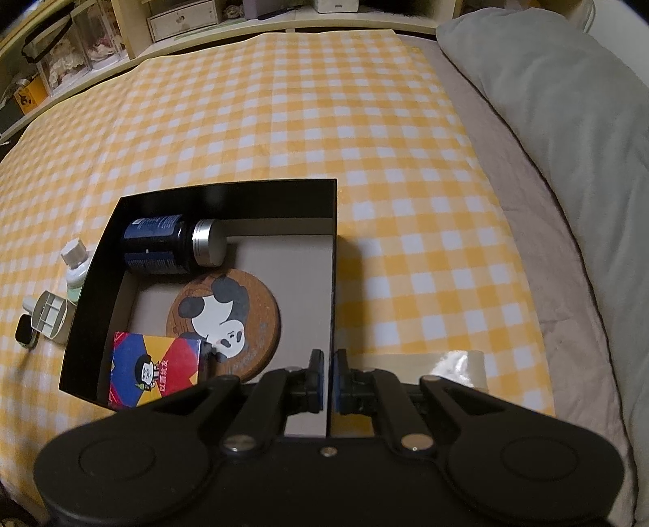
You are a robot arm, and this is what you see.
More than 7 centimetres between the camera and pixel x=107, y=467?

No

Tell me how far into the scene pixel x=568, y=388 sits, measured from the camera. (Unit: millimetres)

196 millimetres

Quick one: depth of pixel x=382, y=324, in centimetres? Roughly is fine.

23 centimetres

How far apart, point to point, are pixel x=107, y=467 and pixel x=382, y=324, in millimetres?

208 millimetres

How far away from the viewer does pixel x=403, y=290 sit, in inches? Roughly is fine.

9 inches

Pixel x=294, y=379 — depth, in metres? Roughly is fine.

0.09 metres

